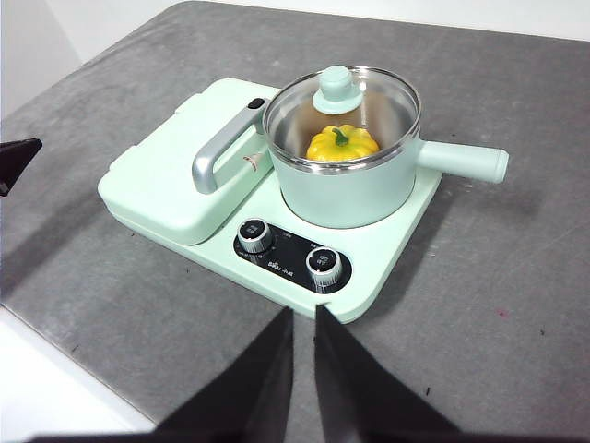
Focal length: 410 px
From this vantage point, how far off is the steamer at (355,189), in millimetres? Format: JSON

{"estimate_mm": 392}

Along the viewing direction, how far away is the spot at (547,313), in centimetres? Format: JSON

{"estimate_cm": 40}

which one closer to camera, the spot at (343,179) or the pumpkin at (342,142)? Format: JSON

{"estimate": "spot at (343,179)"}

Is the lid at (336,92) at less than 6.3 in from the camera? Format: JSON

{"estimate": false}

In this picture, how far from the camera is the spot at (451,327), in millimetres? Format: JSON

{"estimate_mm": 408}

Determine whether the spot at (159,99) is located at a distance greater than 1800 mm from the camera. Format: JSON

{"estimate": false}

